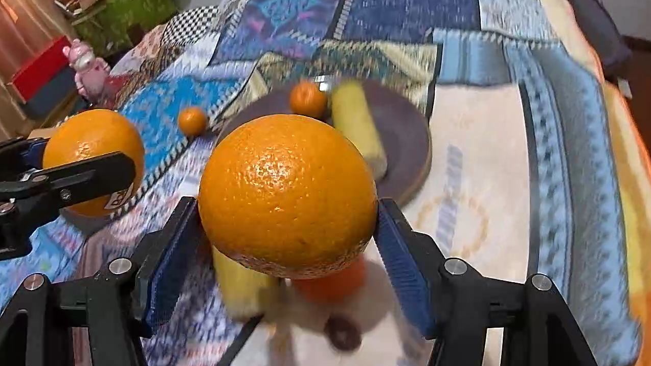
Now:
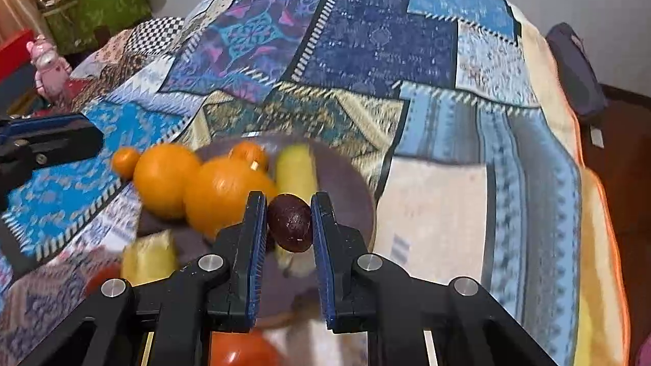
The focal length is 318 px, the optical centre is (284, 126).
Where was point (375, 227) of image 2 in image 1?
[430, 140]
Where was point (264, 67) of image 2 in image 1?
[307, 30]
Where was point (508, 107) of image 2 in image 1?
[530, 42]
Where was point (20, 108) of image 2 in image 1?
[63, 109]
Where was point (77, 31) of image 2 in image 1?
[109, 35]
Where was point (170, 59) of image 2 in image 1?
[216, 35]
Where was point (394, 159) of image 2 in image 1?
[437, 88]
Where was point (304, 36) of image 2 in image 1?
[339, 1]
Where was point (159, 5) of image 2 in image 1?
[186, 1]
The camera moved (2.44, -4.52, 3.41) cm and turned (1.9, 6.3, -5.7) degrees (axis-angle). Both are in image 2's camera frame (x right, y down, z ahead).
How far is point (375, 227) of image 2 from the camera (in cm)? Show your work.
Same point in image 1: (430, 140)
Lens distortion: too large to triangulate
Estimated depth ~ 22.0 cm
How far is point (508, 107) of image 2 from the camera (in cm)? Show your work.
Same point in image 1: (530, 42)
Lens distortion: too large to triangulate
Estimated depth ~ 31.6 cm
